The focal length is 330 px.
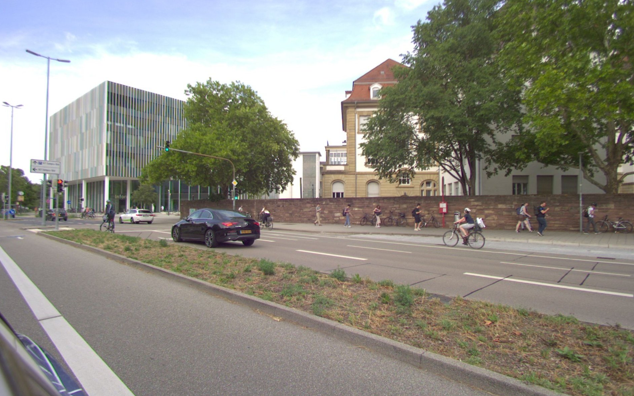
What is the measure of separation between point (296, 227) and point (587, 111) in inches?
758

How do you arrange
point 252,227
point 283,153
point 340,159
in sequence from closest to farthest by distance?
1. point 252,227
2. point 283,153
3. point 340,159

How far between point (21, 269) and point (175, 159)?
26978mm

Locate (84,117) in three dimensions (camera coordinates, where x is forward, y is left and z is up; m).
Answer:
(78.56, 55.20, 18.65)

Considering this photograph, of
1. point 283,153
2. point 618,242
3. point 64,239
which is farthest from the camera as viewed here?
point 283,153

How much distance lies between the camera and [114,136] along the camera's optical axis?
235ft

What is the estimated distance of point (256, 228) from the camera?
38.8 feet

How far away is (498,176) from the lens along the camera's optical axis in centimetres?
2948

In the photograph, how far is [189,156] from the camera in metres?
32.5

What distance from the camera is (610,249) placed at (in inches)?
557

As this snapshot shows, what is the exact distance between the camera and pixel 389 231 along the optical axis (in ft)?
72.5

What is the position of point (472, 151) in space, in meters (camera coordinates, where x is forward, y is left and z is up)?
(22.23, -10.32, 2.98)

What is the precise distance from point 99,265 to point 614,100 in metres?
20.9

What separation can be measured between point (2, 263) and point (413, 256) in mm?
11847

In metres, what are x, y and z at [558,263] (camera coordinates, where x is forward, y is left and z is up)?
(10.23, -7.34, -1.92)

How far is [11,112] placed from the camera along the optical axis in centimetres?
4209

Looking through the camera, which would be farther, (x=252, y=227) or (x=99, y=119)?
(x=99, y=119)

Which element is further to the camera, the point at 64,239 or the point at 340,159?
the point at 340,159

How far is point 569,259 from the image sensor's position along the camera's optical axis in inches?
441

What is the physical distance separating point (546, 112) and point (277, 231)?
16999 mm

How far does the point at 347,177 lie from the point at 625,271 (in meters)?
35.9

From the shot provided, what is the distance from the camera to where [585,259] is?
11.5 m

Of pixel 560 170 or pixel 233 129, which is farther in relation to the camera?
pixel 233 129
